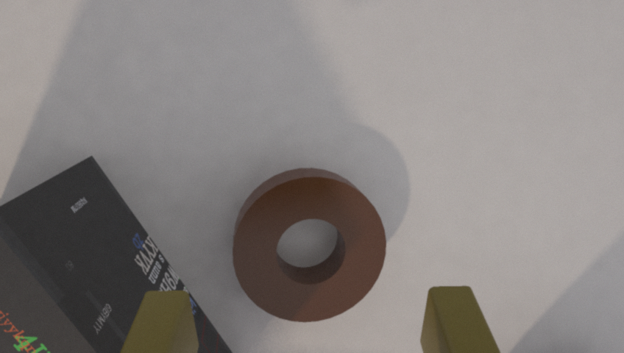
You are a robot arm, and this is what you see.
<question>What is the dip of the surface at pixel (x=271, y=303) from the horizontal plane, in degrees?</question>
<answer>0</answer>
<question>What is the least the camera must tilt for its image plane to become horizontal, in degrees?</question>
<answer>16</answer>
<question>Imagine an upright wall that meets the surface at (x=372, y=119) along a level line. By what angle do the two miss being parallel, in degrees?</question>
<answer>90</answer>
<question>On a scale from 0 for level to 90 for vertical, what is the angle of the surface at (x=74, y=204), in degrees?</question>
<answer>90</answer>
